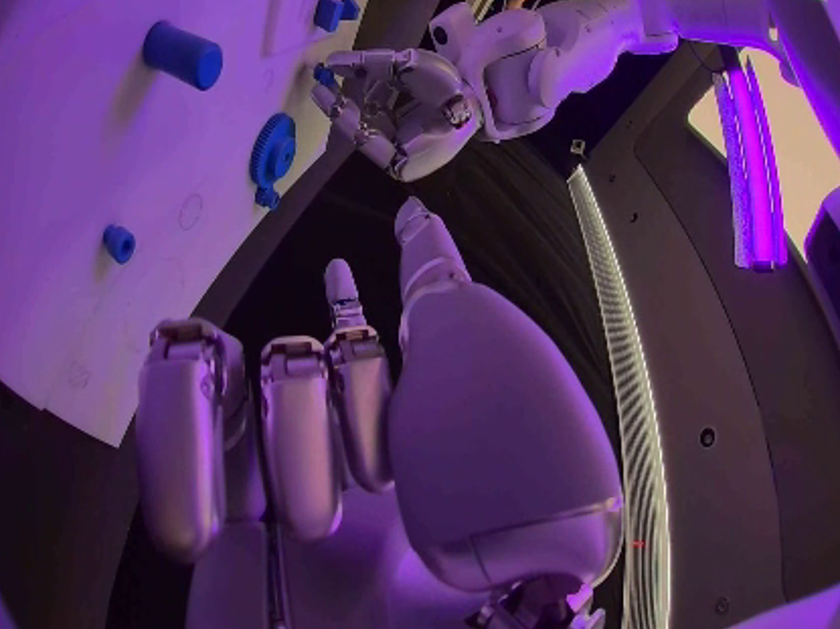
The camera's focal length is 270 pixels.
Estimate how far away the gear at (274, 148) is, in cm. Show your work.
Actual size: about 7.4 cm
Edges: (257, 200), (286, 114)
Apparent size = sqrt((286 - 257)^2 + (200 - 114)^2) = 91 px
Distance = focal length * actual size / apparent size = 270 * 7.4 / 91 = 22.0 cm
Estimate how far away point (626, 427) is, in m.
1.43
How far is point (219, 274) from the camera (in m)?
0.23
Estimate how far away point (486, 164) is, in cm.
172.2
